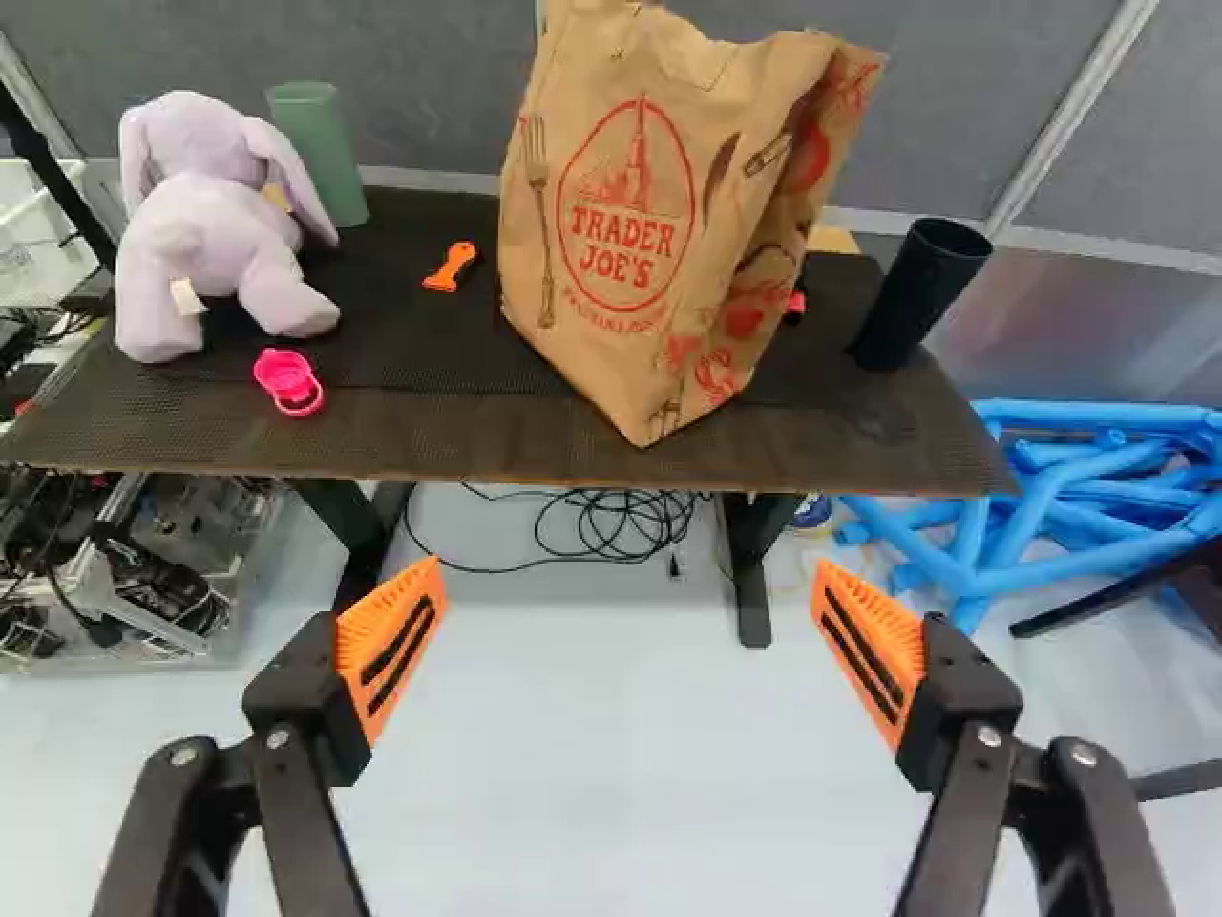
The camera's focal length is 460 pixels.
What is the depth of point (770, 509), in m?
0.914
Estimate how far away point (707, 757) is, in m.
0.901
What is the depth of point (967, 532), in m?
1.099
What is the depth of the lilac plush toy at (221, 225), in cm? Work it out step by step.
Real span ~ 21.8 cm
Edges: (127, 228), (331, 223)
Apparent span = sqrt((331 - 127)**2 + (228 - 223)**2) = 204 px
Depth = focal length * real span / apparent span = 460 * 21.8 / 204 = 49.2 cm
